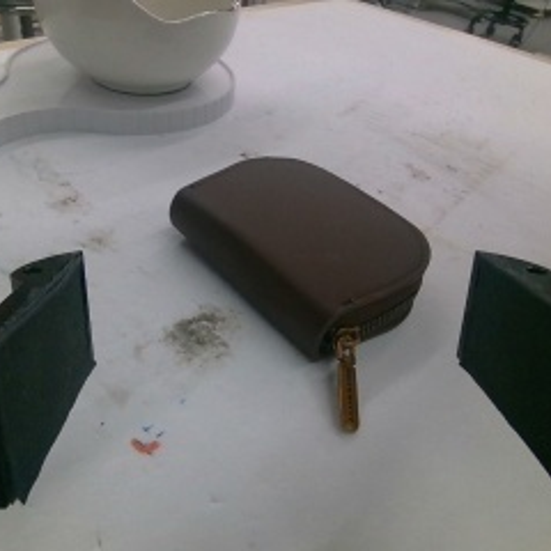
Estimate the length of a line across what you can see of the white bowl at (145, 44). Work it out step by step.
Actual size ~ 11.0 cm
Opposite edges: (56, 47), (226, 47)
Size in the image = 226 - 56 = 170 px
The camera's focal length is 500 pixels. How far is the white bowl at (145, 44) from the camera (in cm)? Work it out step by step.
Distance from the camera = focal length * actual size / size in the image = 500 * 11.0 / 170 = 32.4 cm
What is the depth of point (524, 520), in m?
0.160
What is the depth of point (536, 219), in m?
0.310
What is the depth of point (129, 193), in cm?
27.6
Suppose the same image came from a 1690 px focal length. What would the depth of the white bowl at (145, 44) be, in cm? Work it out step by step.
Distance from the camera = focal length * actual size / size in the image = 1690 * 11.0 / 170 = 109.4 cm
